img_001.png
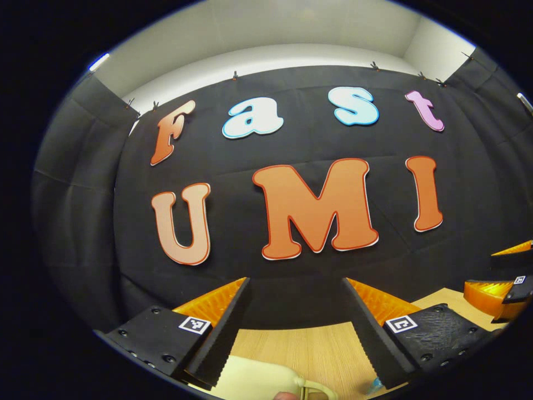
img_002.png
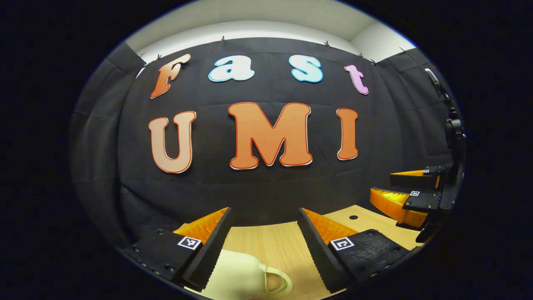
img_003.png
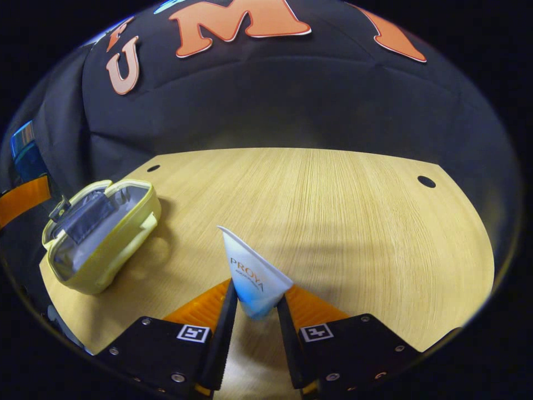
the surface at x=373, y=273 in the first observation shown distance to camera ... 49.2 centimeters
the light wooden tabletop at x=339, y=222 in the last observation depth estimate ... 25.9 centimeters
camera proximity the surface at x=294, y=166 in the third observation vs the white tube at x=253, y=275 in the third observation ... the white tube at x=253, y=275 in the third observation
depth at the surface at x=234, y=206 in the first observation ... 58.7 centimeters
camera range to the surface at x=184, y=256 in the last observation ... 23.5 centimeters
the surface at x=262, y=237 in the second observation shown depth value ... 53.4 centimeters
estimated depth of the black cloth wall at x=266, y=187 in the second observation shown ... 60.4 centimeters
